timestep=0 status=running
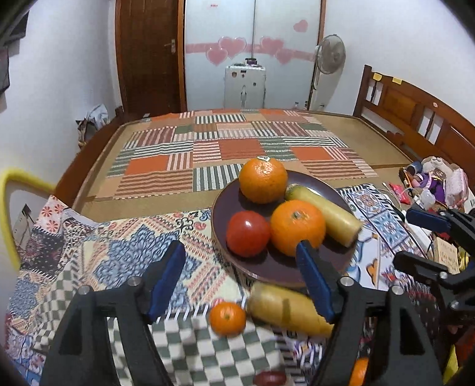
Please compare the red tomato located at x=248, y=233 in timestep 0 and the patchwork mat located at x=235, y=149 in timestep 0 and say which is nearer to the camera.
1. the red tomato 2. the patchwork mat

1

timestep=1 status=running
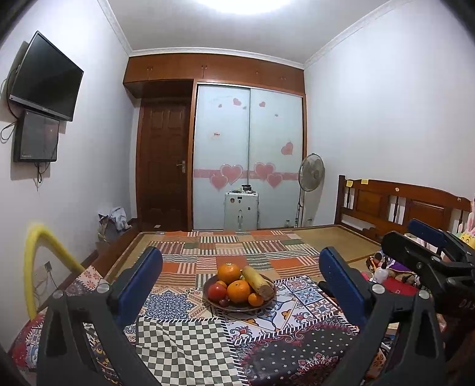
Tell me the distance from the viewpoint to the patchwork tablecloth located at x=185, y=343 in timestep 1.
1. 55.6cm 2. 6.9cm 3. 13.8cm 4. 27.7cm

4

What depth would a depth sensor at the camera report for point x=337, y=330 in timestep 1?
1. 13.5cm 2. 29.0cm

2

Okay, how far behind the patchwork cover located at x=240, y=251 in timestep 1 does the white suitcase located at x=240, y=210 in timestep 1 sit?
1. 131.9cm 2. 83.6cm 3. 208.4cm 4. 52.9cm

2

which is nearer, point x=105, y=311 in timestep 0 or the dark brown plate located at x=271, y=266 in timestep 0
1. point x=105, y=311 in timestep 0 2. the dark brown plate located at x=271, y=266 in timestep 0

1

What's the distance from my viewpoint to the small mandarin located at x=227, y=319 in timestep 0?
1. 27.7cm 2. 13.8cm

2

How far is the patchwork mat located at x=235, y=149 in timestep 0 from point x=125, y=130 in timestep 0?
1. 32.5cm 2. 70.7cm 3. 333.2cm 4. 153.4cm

2

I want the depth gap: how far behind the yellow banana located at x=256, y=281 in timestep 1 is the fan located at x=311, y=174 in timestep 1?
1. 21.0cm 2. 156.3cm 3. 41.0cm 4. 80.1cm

2

